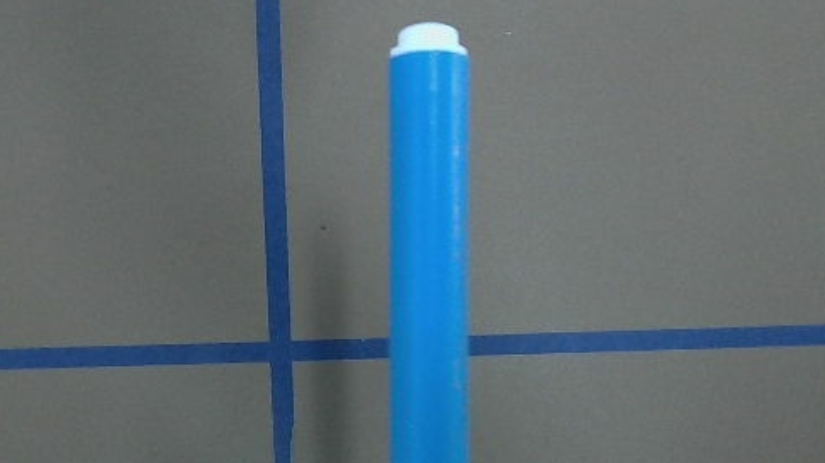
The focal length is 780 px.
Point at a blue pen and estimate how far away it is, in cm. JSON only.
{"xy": [432, 66], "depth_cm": 13.2}
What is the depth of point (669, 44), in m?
0.335
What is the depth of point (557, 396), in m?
0.362
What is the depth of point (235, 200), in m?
0.344
